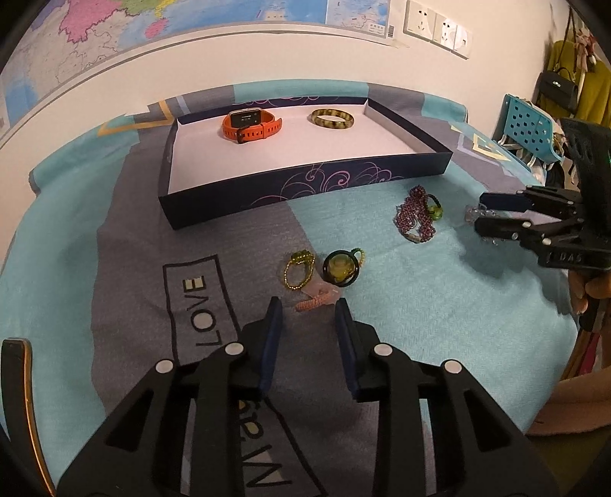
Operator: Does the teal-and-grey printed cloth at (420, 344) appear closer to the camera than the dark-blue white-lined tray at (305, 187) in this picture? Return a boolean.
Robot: True
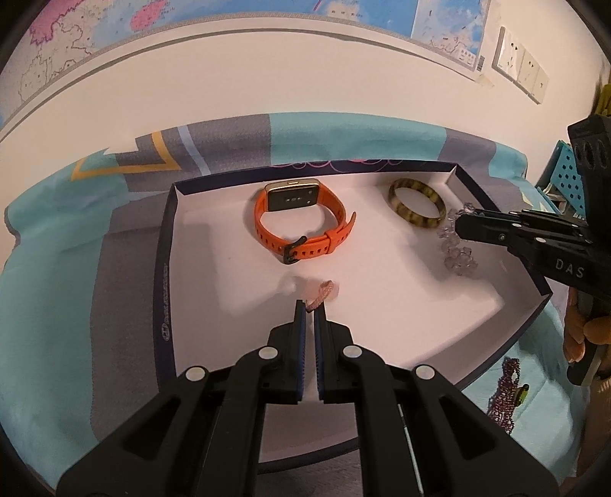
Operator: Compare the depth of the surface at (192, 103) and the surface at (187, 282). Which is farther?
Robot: surface at (192, 103)
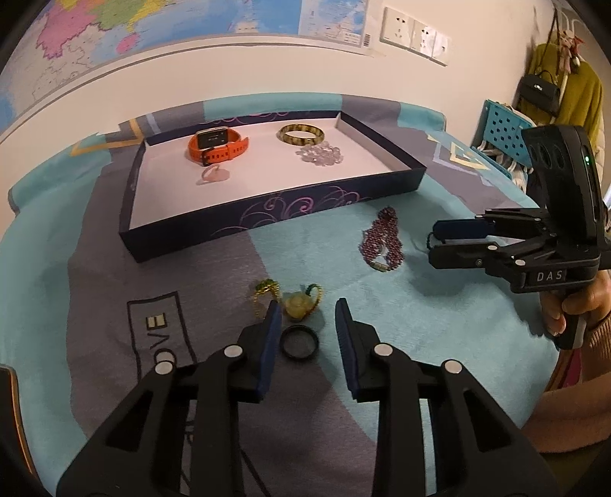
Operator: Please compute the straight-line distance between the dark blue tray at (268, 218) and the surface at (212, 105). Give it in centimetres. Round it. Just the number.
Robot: 26
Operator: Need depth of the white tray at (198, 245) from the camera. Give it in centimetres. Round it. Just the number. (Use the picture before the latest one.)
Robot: 16
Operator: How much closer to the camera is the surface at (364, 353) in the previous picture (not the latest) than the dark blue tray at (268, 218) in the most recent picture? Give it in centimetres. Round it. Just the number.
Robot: 10
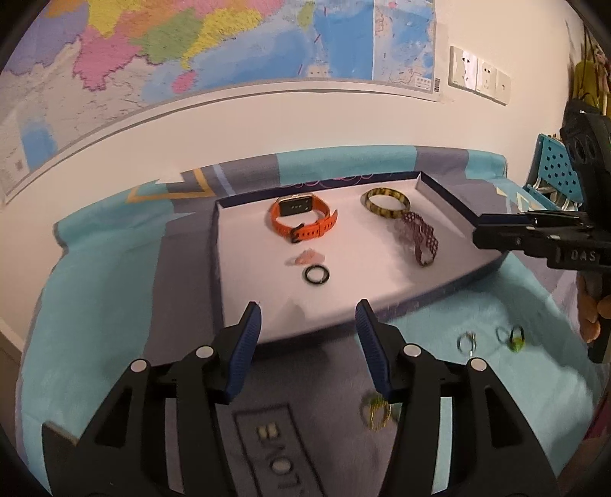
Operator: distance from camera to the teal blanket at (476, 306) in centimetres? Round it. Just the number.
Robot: 18
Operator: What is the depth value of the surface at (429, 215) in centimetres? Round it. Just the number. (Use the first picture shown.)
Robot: 19
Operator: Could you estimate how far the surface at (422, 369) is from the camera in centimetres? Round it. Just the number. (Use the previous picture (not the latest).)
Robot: 7
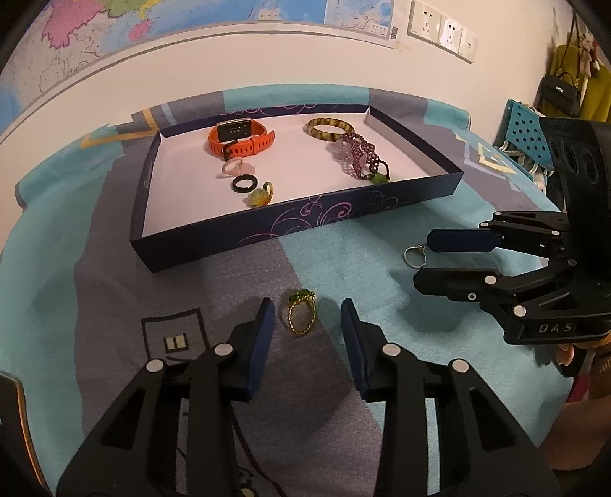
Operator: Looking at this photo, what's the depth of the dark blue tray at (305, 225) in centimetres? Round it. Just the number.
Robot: 16
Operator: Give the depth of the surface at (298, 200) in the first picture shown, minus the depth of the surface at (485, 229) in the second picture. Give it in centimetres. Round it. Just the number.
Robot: 6
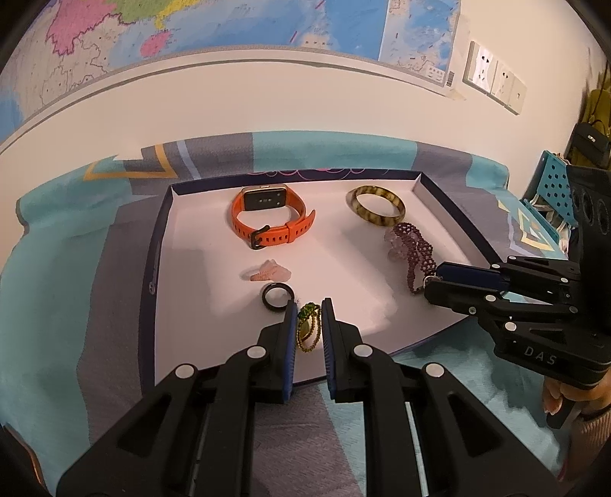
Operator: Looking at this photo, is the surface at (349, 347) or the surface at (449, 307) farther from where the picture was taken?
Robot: surface at (449, 307)
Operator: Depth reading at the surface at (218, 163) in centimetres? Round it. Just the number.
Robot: 26
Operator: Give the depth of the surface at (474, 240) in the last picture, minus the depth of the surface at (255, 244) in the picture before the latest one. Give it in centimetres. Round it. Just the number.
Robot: 5
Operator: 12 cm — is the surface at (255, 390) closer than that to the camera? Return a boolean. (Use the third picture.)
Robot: True
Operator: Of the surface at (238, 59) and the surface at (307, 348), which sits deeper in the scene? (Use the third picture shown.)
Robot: surface at (238, 59)
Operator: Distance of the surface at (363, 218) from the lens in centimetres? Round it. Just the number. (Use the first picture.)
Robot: 18
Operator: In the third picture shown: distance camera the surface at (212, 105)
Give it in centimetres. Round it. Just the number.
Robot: 30
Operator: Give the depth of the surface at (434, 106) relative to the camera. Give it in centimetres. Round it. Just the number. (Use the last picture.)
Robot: 29
